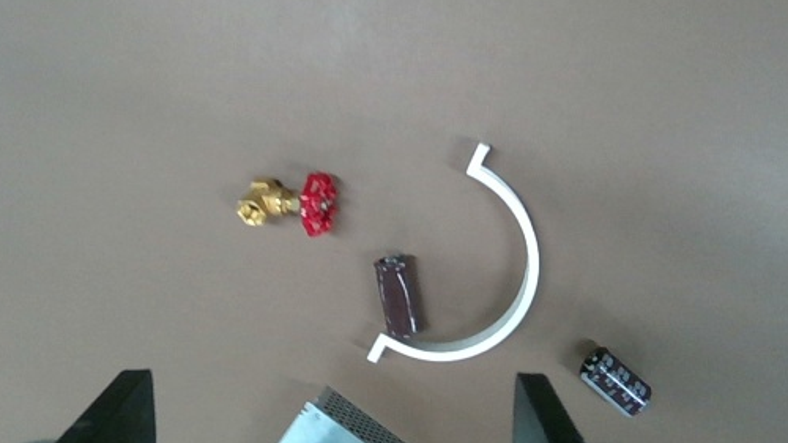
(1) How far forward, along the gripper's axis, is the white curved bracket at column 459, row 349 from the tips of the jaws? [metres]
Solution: 0.315
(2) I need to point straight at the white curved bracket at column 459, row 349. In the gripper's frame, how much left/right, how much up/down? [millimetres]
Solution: right: 79 / down: 104
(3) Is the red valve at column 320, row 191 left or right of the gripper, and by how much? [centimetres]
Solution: left: 3.0
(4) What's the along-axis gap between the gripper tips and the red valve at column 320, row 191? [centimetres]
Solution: 31.5
